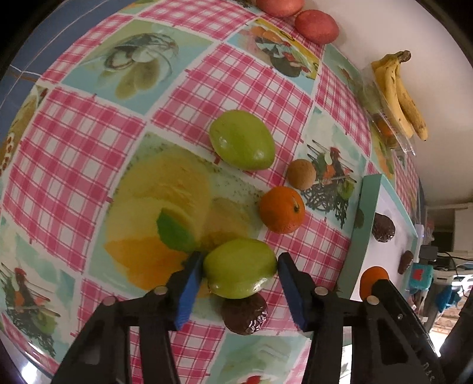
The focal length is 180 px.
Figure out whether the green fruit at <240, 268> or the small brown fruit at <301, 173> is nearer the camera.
That would be the green fruit.
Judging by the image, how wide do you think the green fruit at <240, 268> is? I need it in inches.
1.9 in, roughly.
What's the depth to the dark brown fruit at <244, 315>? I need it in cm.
Maybe 11.4 cm.
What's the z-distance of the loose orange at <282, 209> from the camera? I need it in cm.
The depth is 12.4 cm.
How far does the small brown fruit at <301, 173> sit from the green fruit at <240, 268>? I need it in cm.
They're about 9.0 cm apart.
